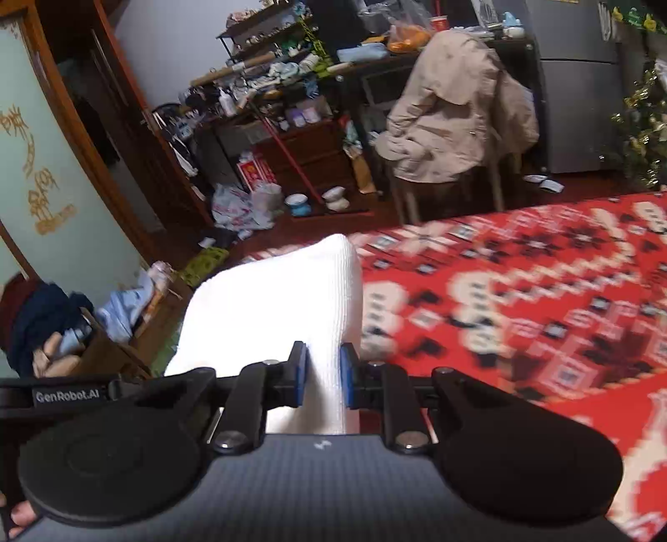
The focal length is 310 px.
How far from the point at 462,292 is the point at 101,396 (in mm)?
394

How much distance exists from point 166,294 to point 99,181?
0.770 metres

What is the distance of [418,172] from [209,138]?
1866 millimetres

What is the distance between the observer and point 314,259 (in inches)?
7.13

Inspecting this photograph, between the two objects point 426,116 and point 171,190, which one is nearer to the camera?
point 426,116

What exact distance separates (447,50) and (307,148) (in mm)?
1044

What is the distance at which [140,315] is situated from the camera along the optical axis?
1238 mm

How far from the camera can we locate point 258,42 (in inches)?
58.45

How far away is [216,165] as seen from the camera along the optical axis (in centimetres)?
222.6

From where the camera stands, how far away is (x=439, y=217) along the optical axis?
4.401ft

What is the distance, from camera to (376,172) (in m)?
1.562

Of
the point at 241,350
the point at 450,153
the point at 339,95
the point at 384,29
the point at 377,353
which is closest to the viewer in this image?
the point at 241,350

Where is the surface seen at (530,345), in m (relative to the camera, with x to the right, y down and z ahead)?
(0.218, 0.075, 0.263)

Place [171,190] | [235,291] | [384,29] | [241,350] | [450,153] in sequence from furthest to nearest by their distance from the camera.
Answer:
1. [171,190]
2. [384,29]
3. [450,153]
4. [235,291]
5. [241,350]

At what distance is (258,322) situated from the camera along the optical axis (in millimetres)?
167

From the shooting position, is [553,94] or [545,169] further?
[545,169]

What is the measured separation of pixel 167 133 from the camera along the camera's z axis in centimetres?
166.5

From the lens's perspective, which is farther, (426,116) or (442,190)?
(442,190)

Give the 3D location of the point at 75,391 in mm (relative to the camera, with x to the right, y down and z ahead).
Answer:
(-191, 91, 169)

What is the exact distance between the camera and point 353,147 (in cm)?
158.1

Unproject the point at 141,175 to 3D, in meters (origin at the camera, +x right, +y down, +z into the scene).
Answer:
(-1.654, -0.902, 2.390)

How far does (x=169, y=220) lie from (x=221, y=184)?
85.4cm

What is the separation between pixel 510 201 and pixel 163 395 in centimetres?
151.0
